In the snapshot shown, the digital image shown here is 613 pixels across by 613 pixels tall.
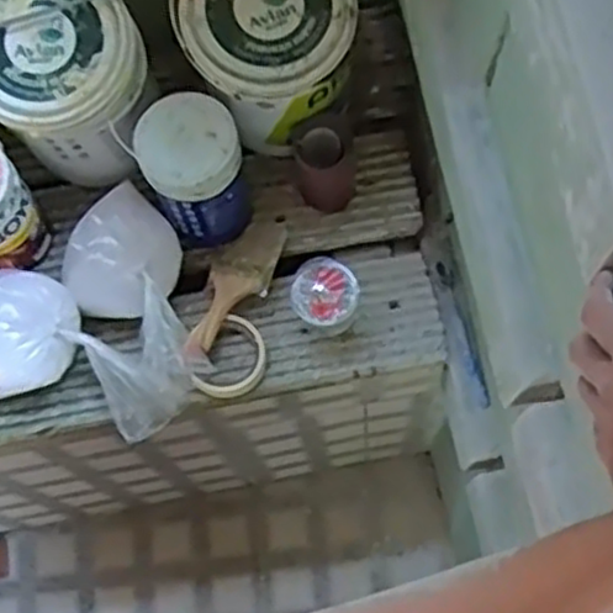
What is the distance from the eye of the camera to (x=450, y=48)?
32.19 inches

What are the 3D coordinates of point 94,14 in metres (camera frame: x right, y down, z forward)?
(-0.218, -0.297, 0.940)

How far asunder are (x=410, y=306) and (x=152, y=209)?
32.3 centimetres

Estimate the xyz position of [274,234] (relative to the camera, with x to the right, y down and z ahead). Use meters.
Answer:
(-0.038, -0.084, 1.069)

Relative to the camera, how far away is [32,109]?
92.5cm

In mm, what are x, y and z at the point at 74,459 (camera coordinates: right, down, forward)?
(-305, 203, 1128)

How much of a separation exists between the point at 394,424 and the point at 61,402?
1.674ft

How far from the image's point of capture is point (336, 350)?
1.027 meters

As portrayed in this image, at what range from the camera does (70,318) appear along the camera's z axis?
995mm

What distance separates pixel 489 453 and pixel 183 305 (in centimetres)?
41.0

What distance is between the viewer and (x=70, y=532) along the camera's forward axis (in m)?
1.499

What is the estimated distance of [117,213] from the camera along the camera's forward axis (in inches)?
39.85

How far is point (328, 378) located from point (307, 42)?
14.53 inches

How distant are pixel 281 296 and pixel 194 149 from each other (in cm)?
20.4

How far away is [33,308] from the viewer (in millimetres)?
966

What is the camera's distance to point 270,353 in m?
1.032

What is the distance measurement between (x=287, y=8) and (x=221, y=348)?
37.7 cm

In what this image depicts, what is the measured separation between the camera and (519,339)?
73.3 centimetres
